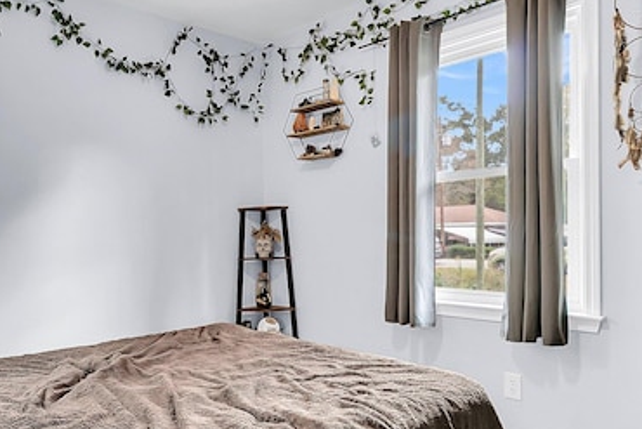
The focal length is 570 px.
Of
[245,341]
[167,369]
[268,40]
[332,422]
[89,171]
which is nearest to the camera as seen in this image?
[332,422]

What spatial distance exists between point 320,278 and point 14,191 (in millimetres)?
2035

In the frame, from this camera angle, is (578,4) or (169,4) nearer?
(578,4)

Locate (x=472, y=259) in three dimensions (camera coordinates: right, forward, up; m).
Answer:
(0.83, 3.34, -0.26)

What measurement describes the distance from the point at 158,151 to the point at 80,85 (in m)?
0.65

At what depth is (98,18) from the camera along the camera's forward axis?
3382mm

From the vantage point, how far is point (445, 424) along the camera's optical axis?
1.78 m

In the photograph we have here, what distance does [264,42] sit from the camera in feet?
14.2

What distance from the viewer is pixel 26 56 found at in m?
3.04

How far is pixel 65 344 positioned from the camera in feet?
10.3

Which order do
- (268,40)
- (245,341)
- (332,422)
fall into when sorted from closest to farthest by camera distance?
(332,422)
(245,341)
(268,40)

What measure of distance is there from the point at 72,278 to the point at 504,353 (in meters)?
2.44

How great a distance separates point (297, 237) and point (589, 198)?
1883mm

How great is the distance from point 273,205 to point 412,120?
4.49ft

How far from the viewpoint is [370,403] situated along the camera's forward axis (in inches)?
67.6

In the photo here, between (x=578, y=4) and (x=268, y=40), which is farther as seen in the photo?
(x=268, y=40)

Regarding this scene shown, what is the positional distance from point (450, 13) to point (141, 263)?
2322 millimetres

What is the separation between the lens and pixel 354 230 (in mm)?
3743

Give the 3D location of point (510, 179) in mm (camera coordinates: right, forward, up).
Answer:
(882, 2900, 156)

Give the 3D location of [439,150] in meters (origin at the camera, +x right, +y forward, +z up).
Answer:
(0.66, 3.46, 0.36)

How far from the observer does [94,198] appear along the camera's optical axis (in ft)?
10.9

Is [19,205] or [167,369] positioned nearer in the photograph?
[167,369]

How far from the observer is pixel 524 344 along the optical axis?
3.00 m
